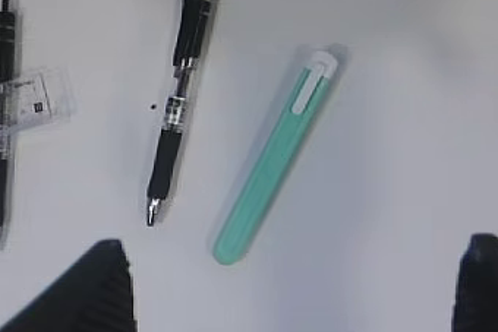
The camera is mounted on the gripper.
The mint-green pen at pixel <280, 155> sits 264 millimetres from the gripper's fingertips.
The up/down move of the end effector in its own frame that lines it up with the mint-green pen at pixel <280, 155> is 109 millimetres down.
